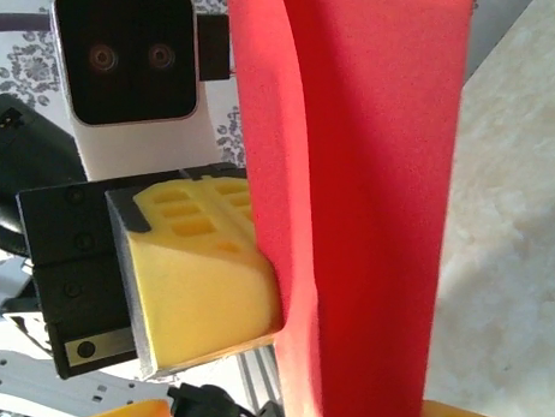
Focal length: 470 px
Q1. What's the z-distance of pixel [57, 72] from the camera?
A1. 0.648 m

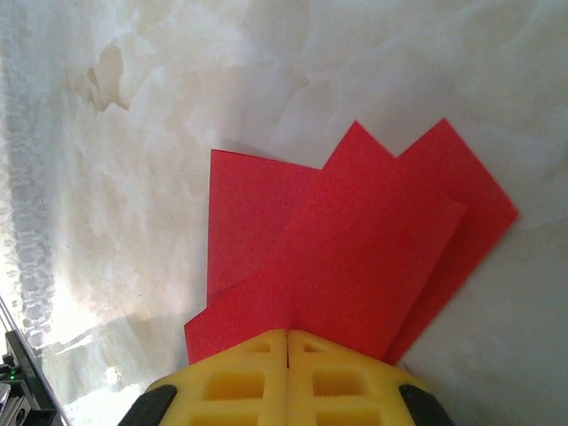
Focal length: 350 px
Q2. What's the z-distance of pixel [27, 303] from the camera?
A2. 0.364 m

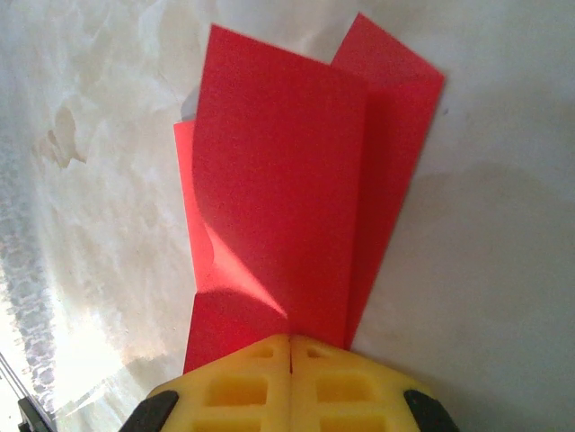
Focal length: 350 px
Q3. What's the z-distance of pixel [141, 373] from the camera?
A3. 0.172 m

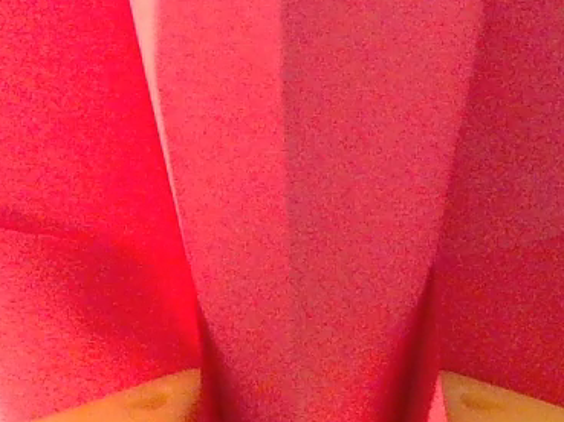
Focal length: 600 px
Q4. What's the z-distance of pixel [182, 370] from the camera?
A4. 0.091 m

